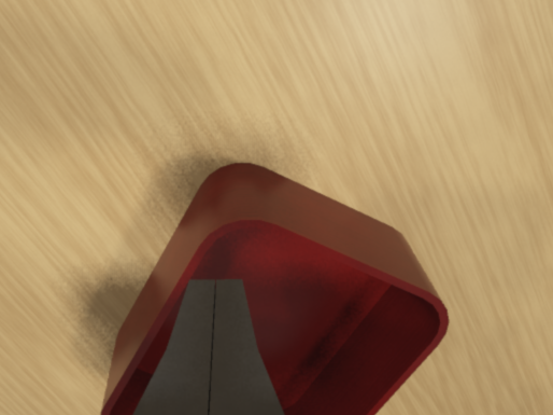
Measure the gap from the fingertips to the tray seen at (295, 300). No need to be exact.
~5 inches

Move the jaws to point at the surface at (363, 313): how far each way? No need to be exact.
3 inches to the right, then 3 inches down

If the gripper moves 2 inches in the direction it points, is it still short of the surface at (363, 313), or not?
yes

